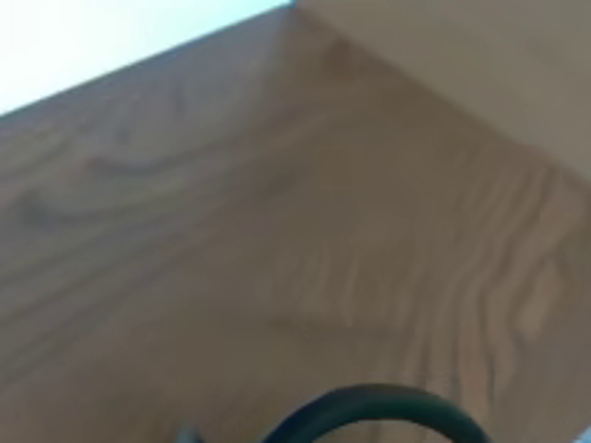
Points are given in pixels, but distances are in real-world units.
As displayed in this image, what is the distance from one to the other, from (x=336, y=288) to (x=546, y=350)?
0.150m

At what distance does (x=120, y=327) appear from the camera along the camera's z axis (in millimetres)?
480

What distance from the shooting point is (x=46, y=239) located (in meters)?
0.511

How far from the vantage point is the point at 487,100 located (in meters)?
0.879

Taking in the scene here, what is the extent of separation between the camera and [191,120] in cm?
67.8

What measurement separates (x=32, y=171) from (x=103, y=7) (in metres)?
0.140

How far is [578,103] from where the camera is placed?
33.27 inches

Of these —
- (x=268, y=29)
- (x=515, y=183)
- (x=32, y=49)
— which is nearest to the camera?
(x=32, y=49)

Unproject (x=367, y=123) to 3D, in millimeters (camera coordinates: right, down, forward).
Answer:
(57, -80, 787)

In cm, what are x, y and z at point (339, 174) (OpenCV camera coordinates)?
(3.0, -3.4, 70.3)

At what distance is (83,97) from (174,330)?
227 millimetres

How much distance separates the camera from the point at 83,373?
0.444 metres

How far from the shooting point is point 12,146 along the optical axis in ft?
1.859

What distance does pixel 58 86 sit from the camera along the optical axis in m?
0.633

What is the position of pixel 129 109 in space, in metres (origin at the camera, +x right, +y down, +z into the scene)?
(-0.119, -0.079, 0.655)

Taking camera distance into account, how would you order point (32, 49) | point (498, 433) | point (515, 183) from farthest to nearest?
point (515, 183) → point (32, 49) → point (498, 433)

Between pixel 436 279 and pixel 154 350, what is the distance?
0.236m

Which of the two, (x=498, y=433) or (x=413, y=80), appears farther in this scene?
(x=413, y=80)

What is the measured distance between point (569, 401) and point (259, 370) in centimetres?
21.3

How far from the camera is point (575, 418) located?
57.7 centimetres

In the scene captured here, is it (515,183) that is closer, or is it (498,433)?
(498,433)

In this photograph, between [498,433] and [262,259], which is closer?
[498,433]

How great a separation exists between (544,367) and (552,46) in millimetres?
338
